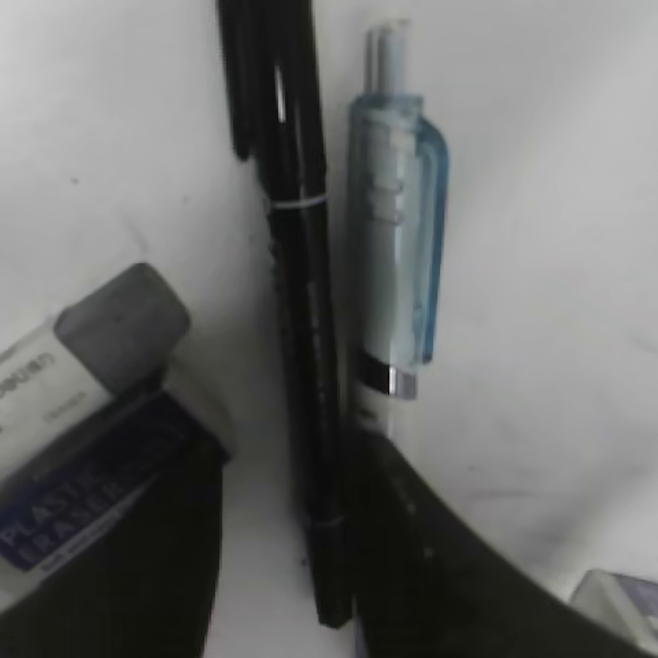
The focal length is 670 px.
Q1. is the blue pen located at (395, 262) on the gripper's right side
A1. yes

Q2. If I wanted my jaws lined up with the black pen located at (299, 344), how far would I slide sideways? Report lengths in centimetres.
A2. right by 0.2 centimeters

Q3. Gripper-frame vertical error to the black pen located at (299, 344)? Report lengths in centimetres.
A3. up by 2.9 centimeters

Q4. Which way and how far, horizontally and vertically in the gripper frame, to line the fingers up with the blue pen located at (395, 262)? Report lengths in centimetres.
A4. right by 1.8 centimeters, up by 4.2 centimeters

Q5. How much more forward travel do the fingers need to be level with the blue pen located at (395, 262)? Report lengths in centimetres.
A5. ~0.9 centimeters

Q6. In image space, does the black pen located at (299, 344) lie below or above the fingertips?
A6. above

